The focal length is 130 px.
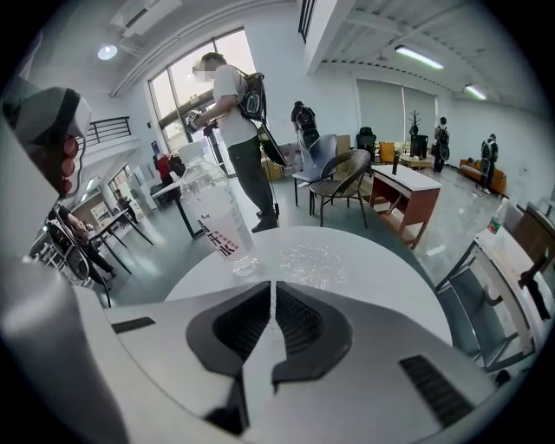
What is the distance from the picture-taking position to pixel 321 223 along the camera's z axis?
1175mm

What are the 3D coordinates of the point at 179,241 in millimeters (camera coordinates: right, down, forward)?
(-1427, 339, 1705)

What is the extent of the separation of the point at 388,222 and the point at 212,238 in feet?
5.935

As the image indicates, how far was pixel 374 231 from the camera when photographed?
1.103 metres

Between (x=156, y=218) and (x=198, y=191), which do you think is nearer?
(x=198, y=191)

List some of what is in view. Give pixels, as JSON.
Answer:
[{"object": "backpack", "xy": [252, 100]}]

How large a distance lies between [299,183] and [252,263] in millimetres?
2550

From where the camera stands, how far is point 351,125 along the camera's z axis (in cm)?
279.0

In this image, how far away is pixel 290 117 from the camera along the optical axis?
2.852m

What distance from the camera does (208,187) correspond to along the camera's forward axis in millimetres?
146

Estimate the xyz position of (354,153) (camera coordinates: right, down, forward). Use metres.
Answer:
(0.737, -0.606, 1.043)

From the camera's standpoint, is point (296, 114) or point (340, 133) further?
point (340, 133)

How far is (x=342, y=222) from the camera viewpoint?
1310 mm

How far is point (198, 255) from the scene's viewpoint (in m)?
1.380

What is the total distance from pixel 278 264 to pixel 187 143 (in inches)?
201.71

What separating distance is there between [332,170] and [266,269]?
1421 millimetres

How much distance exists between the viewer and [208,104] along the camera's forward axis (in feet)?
9.413

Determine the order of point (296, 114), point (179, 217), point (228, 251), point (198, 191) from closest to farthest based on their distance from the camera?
point (198, 191) < point (228, 251) < point (296, 114) < point (179, 217)
